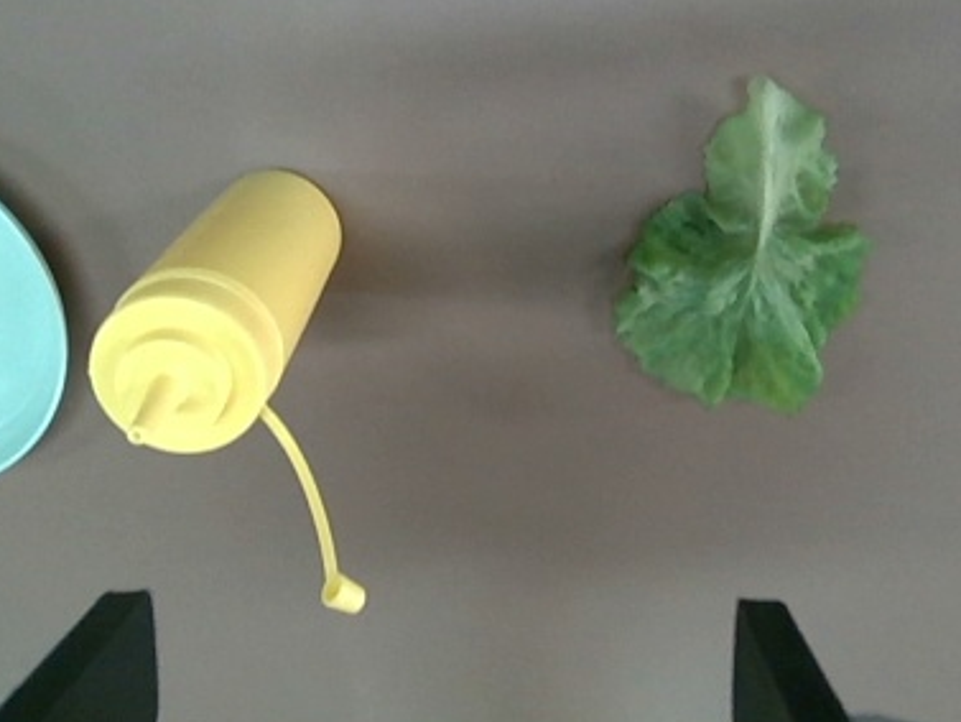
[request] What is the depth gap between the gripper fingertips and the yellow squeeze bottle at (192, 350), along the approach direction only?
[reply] About 17.2 centimeters.
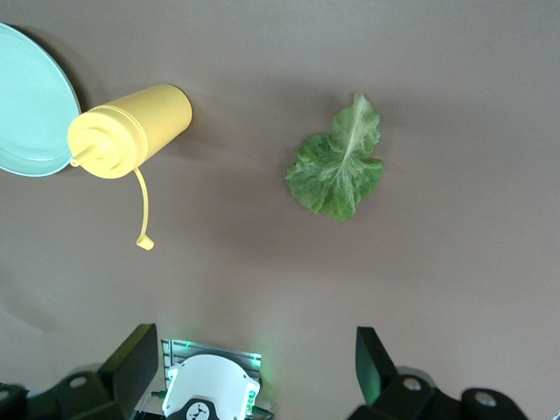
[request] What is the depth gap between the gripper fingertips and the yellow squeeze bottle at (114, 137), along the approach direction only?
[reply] About 14.3 centimeters.
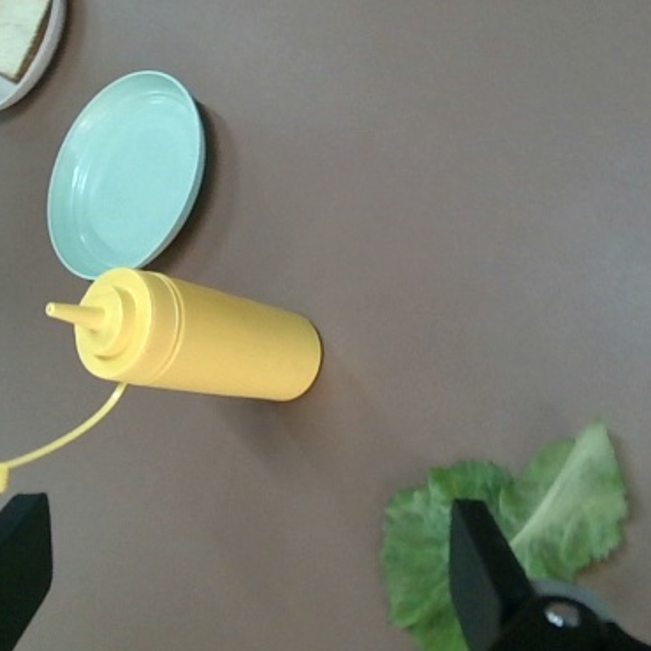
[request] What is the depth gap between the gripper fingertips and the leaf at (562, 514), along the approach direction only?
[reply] About 17.7 centimeters.
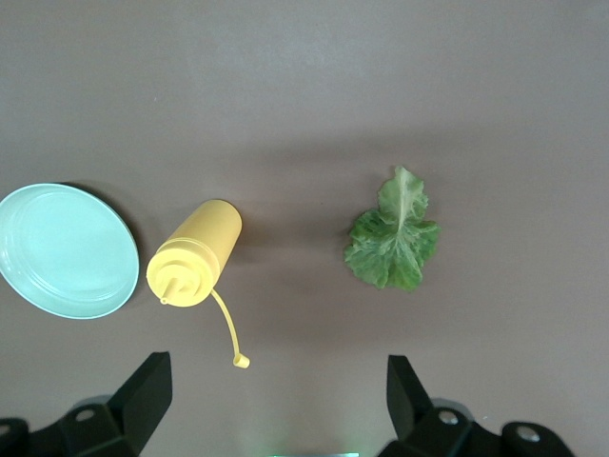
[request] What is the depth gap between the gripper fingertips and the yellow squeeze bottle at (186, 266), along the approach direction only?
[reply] About 17.1 centimeters.
